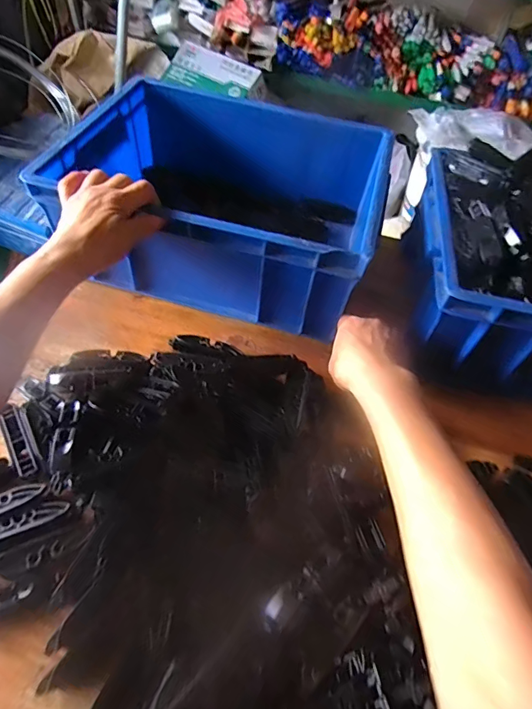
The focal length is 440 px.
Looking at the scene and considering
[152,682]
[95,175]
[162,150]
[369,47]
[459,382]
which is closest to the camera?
[152,682]

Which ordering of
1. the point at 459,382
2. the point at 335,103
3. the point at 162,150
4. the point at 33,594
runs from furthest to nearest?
1. the point at 335,103
2. the point at 162,150
3. the point at 459,382
4. the point at 33,594

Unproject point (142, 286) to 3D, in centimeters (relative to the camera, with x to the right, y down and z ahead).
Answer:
(-14.1, -7.9, 50.4)

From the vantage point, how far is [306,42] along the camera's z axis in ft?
4.92

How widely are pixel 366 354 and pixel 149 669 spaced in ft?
0.87

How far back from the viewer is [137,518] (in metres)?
0.34

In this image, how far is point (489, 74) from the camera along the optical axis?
4.994 feet

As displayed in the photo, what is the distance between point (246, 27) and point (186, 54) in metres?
0.24

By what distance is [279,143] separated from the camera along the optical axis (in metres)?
0.59

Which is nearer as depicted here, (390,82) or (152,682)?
(152,682)

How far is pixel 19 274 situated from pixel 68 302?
174mm

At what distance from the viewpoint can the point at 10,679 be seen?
0.28 m

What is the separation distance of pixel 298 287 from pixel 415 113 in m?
1.30

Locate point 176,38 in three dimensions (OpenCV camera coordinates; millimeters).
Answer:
(-322, -1141, 1588)

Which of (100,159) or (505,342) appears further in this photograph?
(100,159)

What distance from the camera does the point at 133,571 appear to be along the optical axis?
0.32 m

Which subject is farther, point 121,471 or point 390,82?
point 390,82

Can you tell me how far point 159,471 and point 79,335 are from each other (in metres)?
0.20

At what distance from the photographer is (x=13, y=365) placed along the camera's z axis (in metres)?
0.31

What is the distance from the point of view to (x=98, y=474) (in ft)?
1.13

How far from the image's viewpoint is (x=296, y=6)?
1.48 meters

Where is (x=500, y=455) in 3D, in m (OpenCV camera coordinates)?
(0.219, 0.094, 0.412)

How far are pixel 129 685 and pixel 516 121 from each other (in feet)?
5.95
